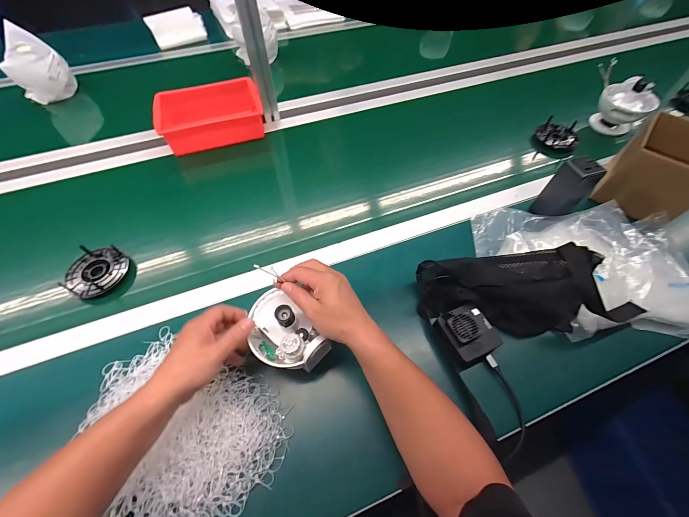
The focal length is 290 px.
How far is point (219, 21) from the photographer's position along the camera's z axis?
1.081 m

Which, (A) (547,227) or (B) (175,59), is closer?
(A) (547,227)

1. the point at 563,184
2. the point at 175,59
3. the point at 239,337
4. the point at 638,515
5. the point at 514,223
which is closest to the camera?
the point at 239,337

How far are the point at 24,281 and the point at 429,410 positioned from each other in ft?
4.750

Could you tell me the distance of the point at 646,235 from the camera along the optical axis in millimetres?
514

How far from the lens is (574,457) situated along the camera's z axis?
930 mm

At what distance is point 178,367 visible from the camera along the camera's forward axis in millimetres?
335

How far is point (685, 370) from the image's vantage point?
538 millimetres

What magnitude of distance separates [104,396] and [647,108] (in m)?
1.186

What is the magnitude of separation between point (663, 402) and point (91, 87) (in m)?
1.738

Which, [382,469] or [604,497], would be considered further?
[604,497]

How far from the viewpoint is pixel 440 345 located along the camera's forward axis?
1.533 feet

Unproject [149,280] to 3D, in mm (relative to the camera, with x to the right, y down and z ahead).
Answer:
(-413, 47, 623)

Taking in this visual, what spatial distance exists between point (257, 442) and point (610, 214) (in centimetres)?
69.8

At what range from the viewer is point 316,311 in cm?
36.2

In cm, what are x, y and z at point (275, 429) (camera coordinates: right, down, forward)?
(-9.5, 23.6, 40.7)

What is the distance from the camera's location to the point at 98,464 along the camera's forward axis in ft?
0.903

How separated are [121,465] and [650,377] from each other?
939mm

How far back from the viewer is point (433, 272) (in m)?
0.479

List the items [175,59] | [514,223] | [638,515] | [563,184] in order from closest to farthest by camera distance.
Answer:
[563,184]
[514,223]
[638,515]
[175,59]

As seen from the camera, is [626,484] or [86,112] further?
[86,112]

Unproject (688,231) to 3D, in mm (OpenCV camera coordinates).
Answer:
(732, -58, 626)

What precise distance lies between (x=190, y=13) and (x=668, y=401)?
173.5 cm
